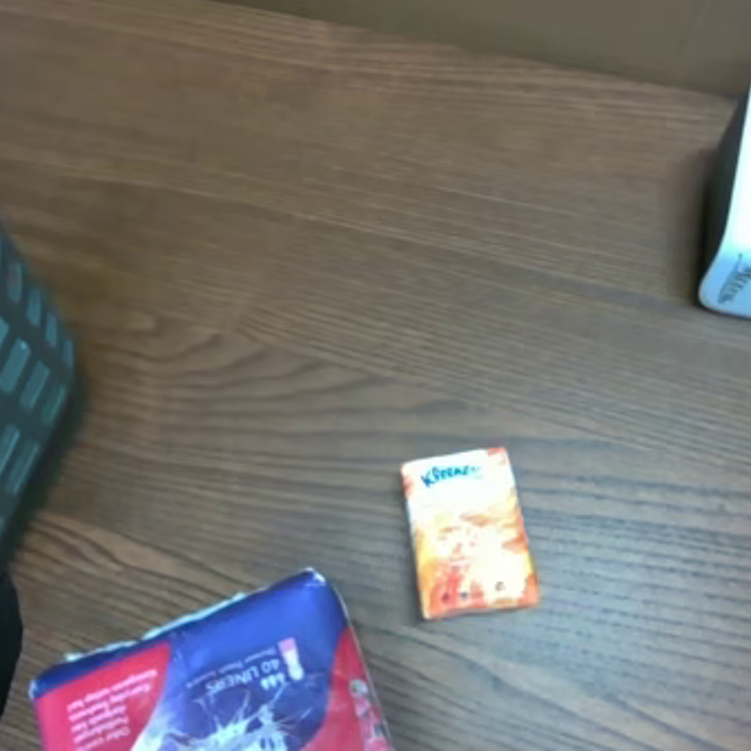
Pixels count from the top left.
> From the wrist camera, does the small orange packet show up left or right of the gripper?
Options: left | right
right
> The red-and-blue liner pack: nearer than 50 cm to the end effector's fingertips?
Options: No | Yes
Yes
